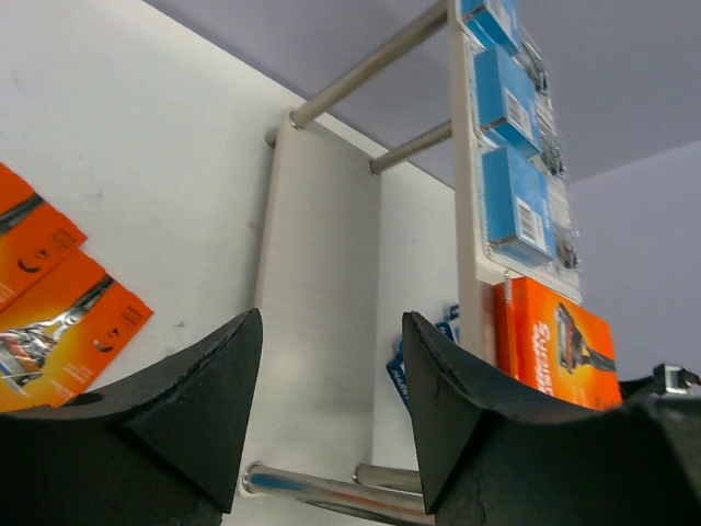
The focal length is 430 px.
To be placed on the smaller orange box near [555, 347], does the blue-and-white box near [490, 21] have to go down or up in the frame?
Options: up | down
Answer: down
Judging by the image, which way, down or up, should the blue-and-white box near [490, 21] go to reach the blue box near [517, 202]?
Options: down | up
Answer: down
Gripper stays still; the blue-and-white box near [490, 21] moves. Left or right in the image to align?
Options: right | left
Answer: left
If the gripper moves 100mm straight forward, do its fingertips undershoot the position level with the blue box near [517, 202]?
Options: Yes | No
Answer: Yes
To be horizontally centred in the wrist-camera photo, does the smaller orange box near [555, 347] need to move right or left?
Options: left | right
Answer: left
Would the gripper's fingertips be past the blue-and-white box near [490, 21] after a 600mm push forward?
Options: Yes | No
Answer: Yes
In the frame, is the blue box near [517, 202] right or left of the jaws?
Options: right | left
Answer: right
